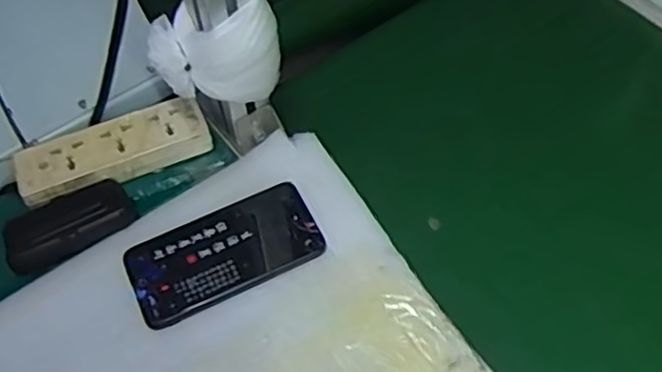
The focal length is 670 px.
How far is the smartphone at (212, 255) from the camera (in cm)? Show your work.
Edges: (135, 296), (310, 213)
Physical size parallel to the image plane ≈ 16.0 cm
Apparent size = √((310 - 135)² + (296 - 213)²) = 194 px
Distance from the camera = focal length × physical size / apparent size = 670 × 16.0 / 194 = 55.3 cm
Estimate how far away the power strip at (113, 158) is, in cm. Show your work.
Edges: (17, 184), (206, 121)
Physical size parallel to the image plane ≈ 18.0 cm
Apparent size = √((206 - 17)² + (184 - 121)²) = 199 px
Distance from the camera = focal length × physical size / apparent size = 670 × 18.0 / 199 = 60.6 cm
